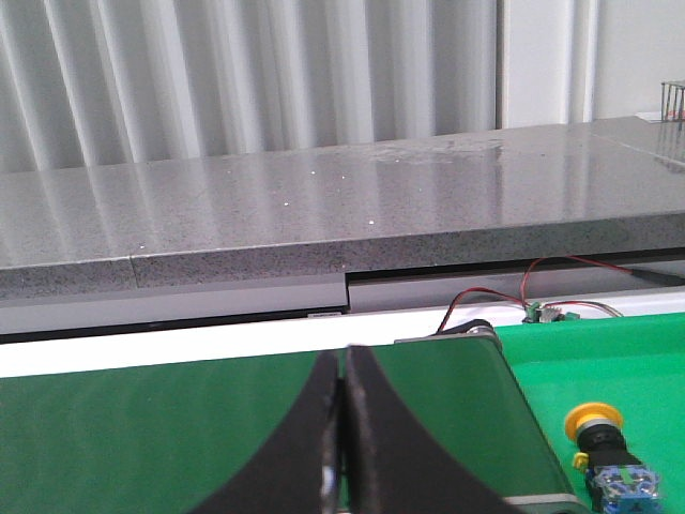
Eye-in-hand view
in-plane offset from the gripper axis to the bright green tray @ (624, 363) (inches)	9.4 right; 7.3 down
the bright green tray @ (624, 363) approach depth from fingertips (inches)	11.6
